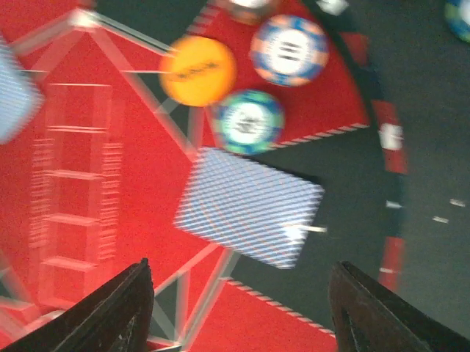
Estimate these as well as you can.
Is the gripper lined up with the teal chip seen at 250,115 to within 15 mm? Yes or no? no
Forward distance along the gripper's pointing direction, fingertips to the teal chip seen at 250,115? Roughly 11.0 cm ahead of the tips.
